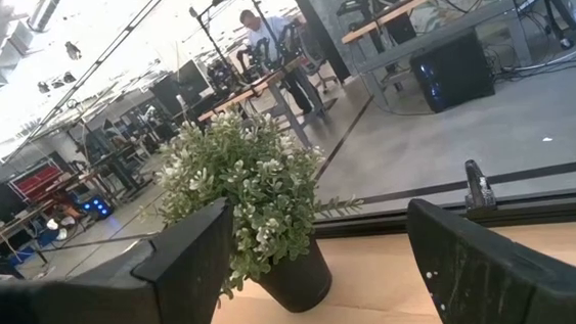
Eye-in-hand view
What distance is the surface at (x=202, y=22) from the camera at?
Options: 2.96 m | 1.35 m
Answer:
2.96 m
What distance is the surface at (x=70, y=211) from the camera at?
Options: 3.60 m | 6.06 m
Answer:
3.60 m
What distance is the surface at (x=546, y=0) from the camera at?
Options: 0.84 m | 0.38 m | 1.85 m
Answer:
1.85 m
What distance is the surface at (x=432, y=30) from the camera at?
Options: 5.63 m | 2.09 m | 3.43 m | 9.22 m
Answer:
2.09 m
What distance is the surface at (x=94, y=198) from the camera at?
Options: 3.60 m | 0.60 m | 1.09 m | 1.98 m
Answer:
3.60 m
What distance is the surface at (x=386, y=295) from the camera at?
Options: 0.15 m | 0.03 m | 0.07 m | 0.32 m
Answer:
0.32 m
